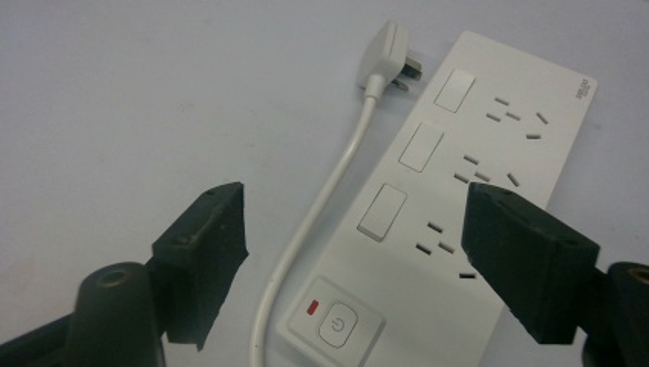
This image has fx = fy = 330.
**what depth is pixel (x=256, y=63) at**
0.245 m.

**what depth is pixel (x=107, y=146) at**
0.225 m.

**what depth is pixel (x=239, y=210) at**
0.093 m.

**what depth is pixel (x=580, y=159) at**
0.202 m.

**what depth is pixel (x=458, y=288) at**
0.156 m.

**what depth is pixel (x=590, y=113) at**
0.213 m.

